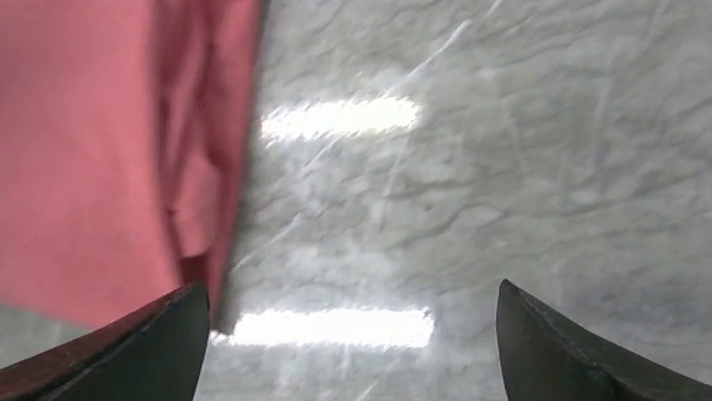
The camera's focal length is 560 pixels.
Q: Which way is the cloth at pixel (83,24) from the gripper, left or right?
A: left
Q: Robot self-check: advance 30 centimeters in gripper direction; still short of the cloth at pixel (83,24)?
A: no
